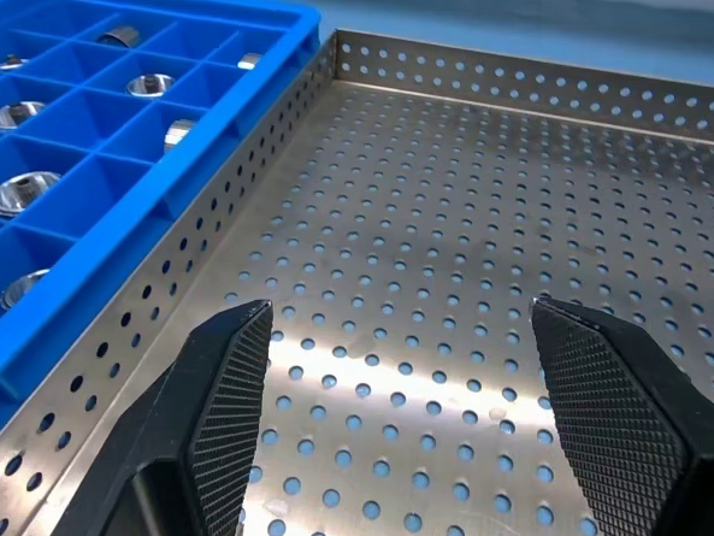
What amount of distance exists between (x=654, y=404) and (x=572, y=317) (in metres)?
0.026

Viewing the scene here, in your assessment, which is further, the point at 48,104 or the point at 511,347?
the point at 48,104

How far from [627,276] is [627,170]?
0.116 metres

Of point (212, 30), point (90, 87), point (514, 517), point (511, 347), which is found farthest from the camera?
point (212, 30)

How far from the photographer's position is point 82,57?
0.346 m

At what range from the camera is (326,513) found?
180mm

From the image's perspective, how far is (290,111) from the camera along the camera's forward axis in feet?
1.093

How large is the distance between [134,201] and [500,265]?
0.195 m

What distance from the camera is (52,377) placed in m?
0.166

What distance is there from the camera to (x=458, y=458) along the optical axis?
0.649ft

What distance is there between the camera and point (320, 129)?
36.2cm

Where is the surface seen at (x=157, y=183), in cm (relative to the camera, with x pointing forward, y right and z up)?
(21.2, -9.1, 3.8)

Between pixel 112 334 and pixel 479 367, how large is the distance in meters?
0.164

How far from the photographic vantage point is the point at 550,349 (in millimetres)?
98

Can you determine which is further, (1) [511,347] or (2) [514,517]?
(1) [511,347]

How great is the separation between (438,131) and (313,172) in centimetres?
11.2

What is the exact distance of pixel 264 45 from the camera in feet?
1.211

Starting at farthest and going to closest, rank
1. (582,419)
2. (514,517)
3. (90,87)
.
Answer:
(90,87) > (514,517) > (582,419)

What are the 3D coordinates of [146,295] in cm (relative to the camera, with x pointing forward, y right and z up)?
(21.3, -9.6, -1.3)

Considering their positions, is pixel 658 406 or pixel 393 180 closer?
pixel 658 406

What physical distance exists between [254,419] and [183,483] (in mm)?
27

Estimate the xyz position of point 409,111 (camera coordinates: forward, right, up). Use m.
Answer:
(0.390, 0.043, 0.129)

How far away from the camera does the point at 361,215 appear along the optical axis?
299 mm
